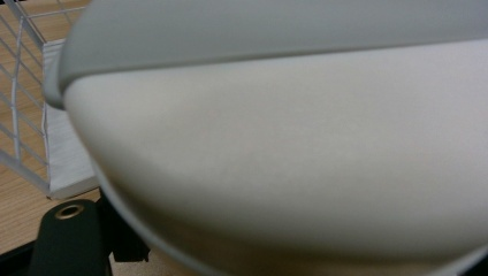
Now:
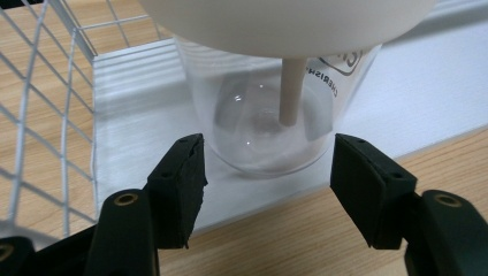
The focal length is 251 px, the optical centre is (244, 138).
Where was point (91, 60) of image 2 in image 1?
[40, 46]
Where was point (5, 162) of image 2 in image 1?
out of view
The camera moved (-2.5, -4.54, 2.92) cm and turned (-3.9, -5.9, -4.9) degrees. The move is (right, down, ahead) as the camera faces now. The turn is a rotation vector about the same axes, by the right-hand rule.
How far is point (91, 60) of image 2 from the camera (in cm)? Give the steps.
In image 1: (40, 46)
Lens distortion: small
Corrected for the turn = (40, 46) rotated by (3.9, 5.9, 4.9) degrees = (83, 18)
Parallax in y = 18 - 60 = -42 px
Pixels from centre = 18 - 138 = -120 px
Depth = (focal length * move down - pixels from centre * move ahead) / parallax = (251 * (-4.54) - (-120) * 2.92) / (-42) = (-1139.54 - (-350.4)) / (-42) = -789.14 / (-42) = 18.8 cm
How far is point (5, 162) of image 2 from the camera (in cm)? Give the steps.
In image 1: out of view, so can't triangulate
Estimated depth: about 15.7 cm
